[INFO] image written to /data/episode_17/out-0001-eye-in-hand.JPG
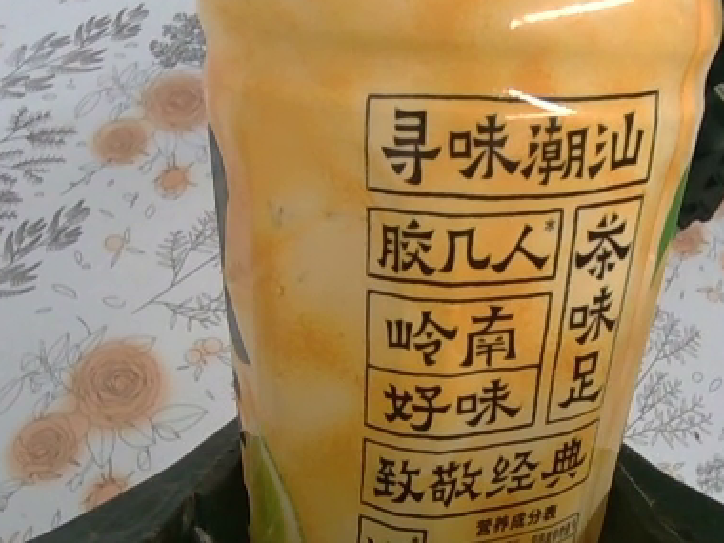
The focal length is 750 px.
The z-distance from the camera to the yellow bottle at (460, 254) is 8 centimeters.
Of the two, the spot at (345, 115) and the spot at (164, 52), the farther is the spot at (164, 52).
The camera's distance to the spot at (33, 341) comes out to 37 centimeters.
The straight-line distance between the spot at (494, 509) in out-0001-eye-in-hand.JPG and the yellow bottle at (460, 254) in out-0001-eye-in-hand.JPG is 4 centimeters.
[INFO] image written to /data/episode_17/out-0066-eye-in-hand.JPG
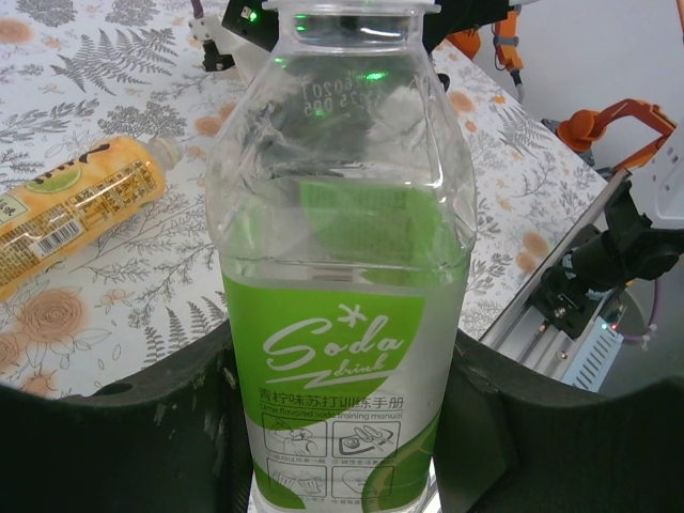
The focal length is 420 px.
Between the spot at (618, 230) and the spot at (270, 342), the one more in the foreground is the spot at (270, 342).
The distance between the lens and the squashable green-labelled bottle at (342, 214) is 8 centimeters.
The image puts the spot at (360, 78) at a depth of 8 centimeters.
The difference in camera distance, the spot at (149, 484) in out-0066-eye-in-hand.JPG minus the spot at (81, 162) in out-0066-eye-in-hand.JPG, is -27 centimeters.
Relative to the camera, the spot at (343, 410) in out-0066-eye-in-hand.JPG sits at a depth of 9 centimeters.
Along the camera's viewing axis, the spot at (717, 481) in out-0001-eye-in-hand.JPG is 38 centimeters out.
